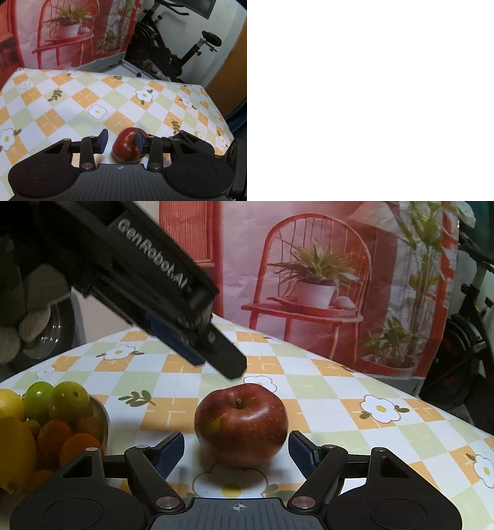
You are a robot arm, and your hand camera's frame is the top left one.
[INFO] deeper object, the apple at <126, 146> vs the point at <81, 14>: the point at <81, 14>
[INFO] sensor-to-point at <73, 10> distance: 17.6 in
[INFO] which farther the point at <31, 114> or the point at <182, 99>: the point at <182, 99>
